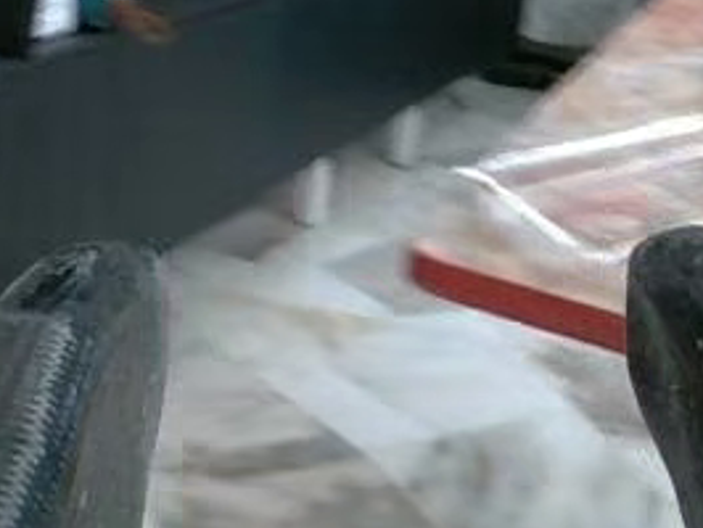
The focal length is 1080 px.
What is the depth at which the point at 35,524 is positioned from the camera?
0.200 ft

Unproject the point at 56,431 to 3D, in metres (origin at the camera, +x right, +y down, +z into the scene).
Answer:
(-0.018, 0.010, 0.066)

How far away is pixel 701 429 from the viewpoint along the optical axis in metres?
0.086

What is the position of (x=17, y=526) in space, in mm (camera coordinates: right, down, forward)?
(-19, 14, 60)

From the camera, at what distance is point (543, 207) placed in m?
0.516

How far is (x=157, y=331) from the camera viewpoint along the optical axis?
9.6 centimetres

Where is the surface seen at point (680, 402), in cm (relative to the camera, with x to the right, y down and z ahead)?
(2.7, 1.1, 9.1)

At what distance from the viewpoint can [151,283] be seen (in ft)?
0.307

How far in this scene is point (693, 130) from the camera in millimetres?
630

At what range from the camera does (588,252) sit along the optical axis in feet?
1.574

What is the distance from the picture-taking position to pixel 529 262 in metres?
0.465

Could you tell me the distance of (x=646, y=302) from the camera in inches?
3.86
